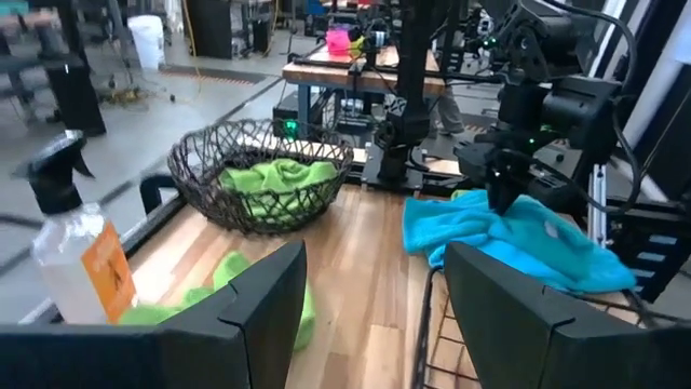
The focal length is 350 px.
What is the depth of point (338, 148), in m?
0.723
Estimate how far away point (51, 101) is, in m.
3.253
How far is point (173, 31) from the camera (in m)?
5.230
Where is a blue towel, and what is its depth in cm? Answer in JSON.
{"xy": [529, 238], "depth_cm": 49.9}
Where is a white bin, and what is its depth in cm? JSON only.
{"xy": [145, 25], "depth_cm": 465.1}
